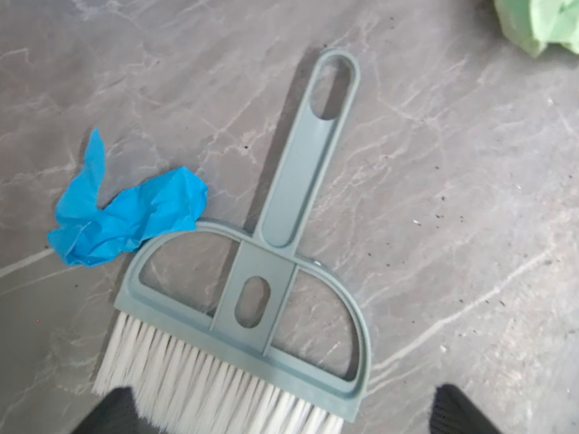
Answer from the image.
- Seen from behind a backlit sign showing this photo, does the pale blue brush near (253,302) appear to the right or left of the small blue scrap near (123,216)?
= left
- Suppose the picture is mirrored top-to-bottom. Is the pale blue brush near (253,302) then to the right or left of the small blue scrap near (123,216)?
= right
